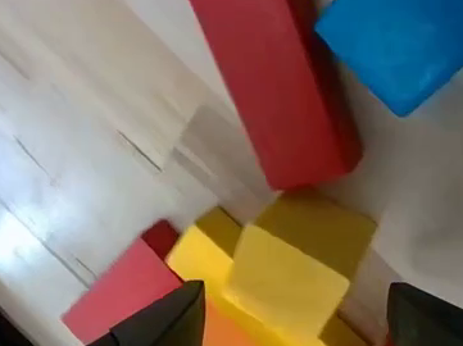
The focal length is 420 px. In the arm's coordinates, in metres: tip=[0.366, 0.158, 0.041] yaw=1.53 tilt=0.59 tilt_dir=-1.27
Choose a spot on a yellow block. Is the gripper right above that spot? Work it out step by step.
Yellow block: at (286, 280)
Where the gripper would land: (297, 298)
Gap right in the image ~ -0.003 m
Gap up in the image ~ 0.005 m
Image right, in the arm's axes = (cos(yaw), sin(yaw)) = (cos(1.53), sin(1.53)) = (0.041, 0.999)
Image up, in the arm's axes = (-sin(yaw), cos(yaw)) = (-0.999, 0.041)
Move = gap right * image right + gap up * image up = -0.003 * (0.041, 0.999) + 0.005 * (-0.999, 0.041) = (-0.005, -0.003) m
Goal = tip + move = (0.366, 0.158) + (-0.005, -0.003) = (0.361, 0.155) m
Distance to move = sqrt((-0.005)**2 + (-0.003)**2) = 0.006 m
Lined up (within 0.02 m)? 0.006 < 0.02, so yes
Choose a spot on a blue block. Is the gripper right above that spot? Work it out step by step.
Blue block: at (423, 37)
Where the gripper would land: (297, 298)
Gap right in the image ~ 0.016 m
Gap up in the image ~ 0.063 m
Image right, in the arm's axes = (cos(yaw), sin(yaw)) = (cos(1.53), sin(1.53)) = (0.041, 0.999)
Image up, in the arm's axes = (-sin(yaw), cos(yaw)) = (-0.999, 0.041)
Move = gap right * image right + gap up * image up = 0.016 * (0.041, 0.999) + 0.063 * (-0.999, 0.041) = (-0.062, 0.019) m
Goal = tip + move = (0.366, 0.158) + (-0.062, 0.019) = (0.304, 0.177) m
Distance to move = sqrt((-0.062)**2 + 0.019**2) = 0.065 m
Lined up (within 0.02 m)? 0.065 >= 0.02, so no
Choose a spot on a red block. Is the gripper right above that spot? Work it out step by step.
Red block: at (275, 95)
Where the gripper would land: (297, 298)
Gap right in the image ~ -0.016 m
Gap up in the image ~ 0.048 m
Image right, in the arm's axes = (cos(yaw), sin(yaw)) = (cos(1.53), sin(1.53)) = (0.041, 0.999)
Image up, in the arm's axes = (-sin(yaw), cos(yaw)) = (-0.999, 0.041)
Move = gap right * image right + gap up * image up = -0.016 * (0.041, 0.999) + 0.048 * (-0.999, 0.041) = (-0.049, -0.014) m
Goal = tip + move = (0.366, 0.158) + (-0.049, -0.014) = (0.317, 0.144) m
Distance to move = sqrt((-0.049)**2 + (-0.014)**2) = 0.051 m
Lined up (within 0.02 m)? 0.051 >= 0.02, so no
